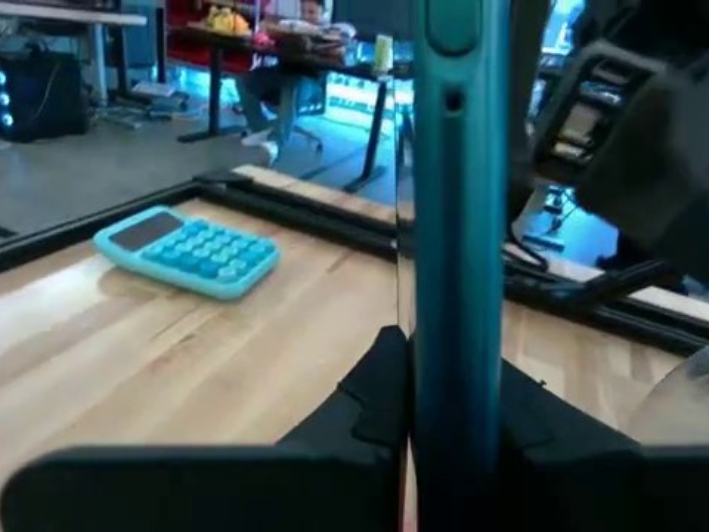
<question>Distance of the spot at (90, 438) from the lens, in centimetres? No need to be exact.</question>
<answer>The spot at (90, 438) sits about 31 centimetres away.</answer>
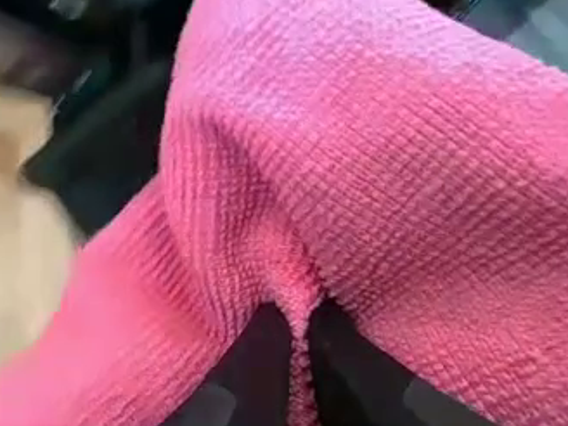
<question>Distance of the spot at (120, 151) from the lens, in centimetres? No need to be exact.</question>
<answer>The spot at (120, 151) sits about 13 centimetres away.</answer>
